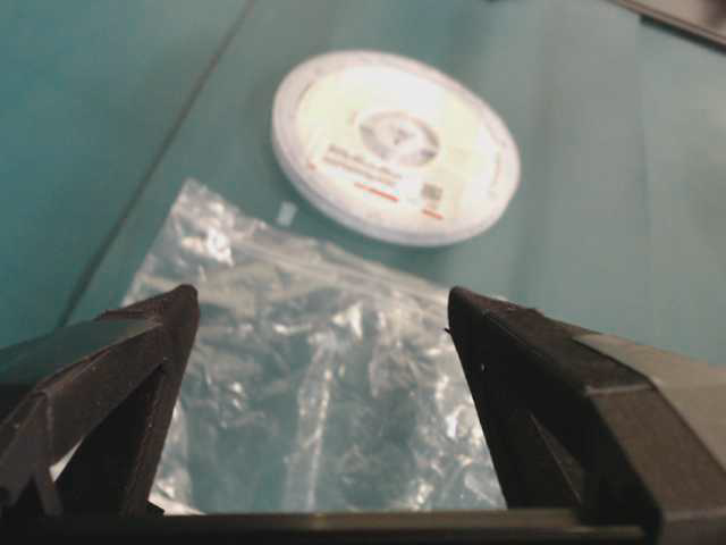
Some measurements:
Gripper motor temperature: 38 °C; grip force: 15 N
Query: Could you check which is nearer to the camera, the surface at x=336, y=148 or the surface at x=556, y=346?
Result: surface at x=556, y=346
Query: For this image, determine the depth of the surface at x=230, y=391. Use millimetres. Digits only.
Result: 361
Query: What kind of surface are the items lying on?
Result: They are lying on a flat teal or blue-green surface with a dark line running along it.
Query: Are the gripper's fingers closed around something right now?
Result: No, the fingers are apart with nothing held between them.
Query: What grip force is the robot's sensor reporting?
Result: The reported grip force is 15 N.
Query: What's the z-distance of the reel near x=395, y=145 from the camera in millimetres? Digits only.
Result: 486
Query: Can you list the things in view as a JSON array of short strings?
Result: ["round white reel-like object with a printed label", "clear plastic bag", "small whitish piece", "dark gripper fingers"]
